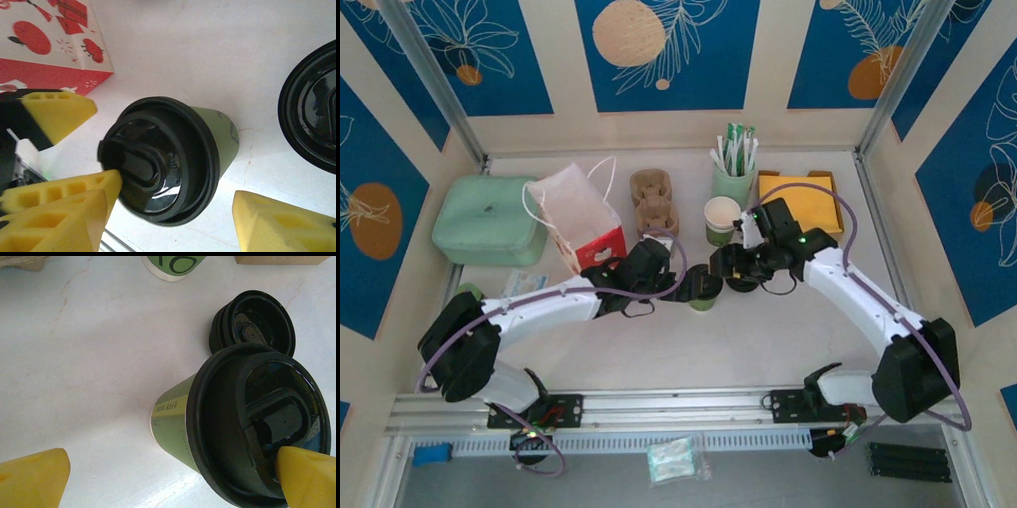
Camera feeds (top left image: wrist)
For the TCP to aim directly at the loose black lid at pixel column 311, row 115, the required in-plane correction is 109 millimetres right and 9 millimetres up.
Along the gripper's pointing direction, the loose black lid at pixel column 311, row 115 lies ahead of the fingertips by 76 millimetres.
